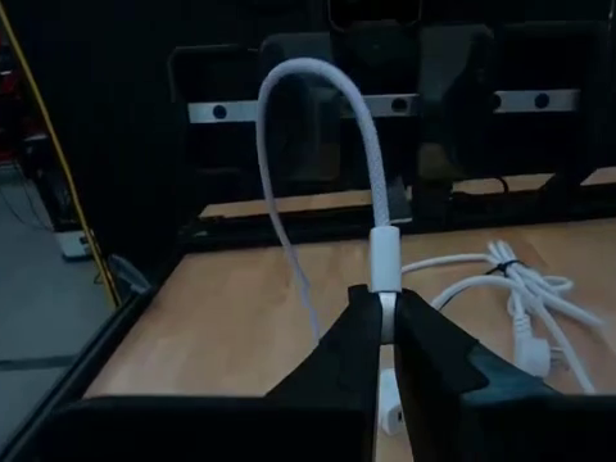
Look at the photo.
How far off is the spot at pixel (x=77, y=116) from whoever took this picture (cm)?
124.8 cm.
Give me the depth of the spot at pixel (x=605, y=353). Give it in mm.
334 mm.
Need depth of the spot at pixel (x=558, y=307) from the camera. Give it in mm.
357 mm.
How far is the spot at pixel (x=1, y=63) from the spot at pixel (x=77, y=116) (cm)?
160.6 cm.
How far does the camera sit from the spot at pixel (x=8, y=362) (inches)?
75.7 in.
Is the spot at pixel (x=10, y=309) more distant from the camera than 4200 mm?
No.
